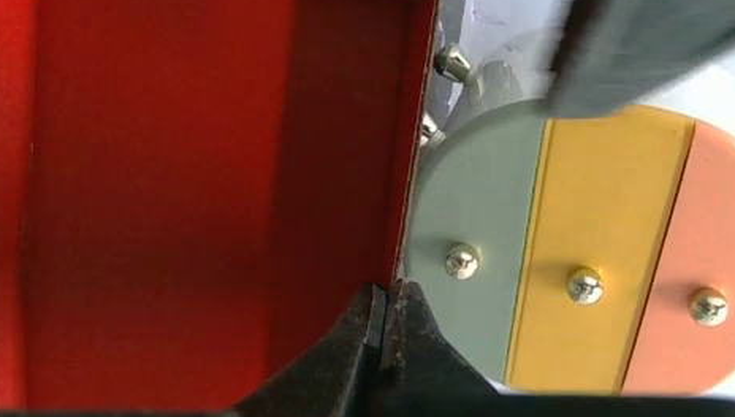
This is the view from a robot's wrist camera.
> Point x=694, y=29 and point x=426, y=413: which is further from the camera? Tell me briefly.
That would be point x=694, y=29.
> I wonder if point x=374, y=362 is further away from the camera than point x=514, y=368.
Nope
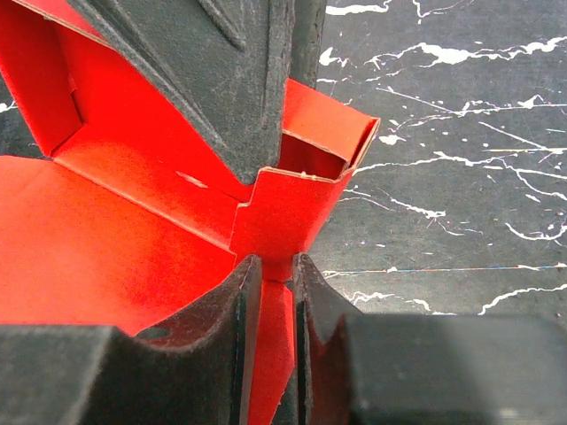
> Point x=524, y=271 and point x=262, y=252: which is further from the camera? Tell me briefly.
That would be point x=524, y=271.
> I wonder if point x=84, y=305 is further away from the camera than point x=563, y=192.
Nope
